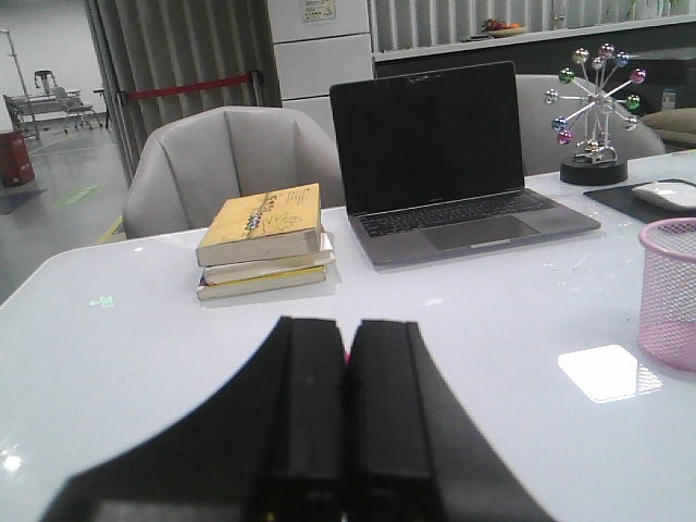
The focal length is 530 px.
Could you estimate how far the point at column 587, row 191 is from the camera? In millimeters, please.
852
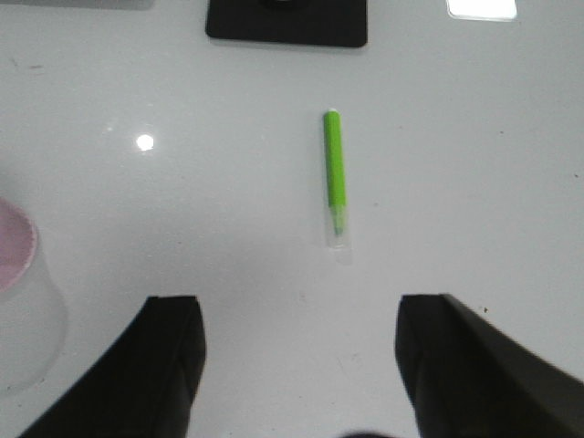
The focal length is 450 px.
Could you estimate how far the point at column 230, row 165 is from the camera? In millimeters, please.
400
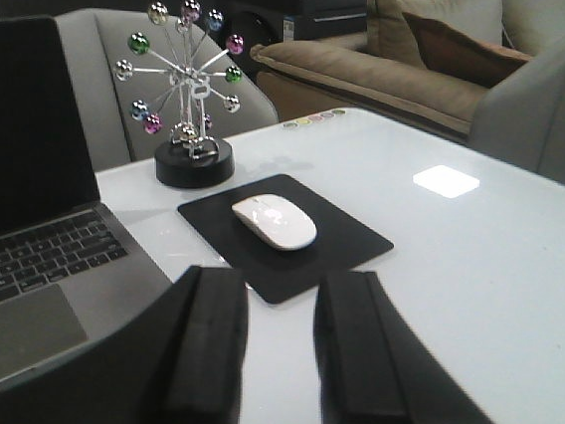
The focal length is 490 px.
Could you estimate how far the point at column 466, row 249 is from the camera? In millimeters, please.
523
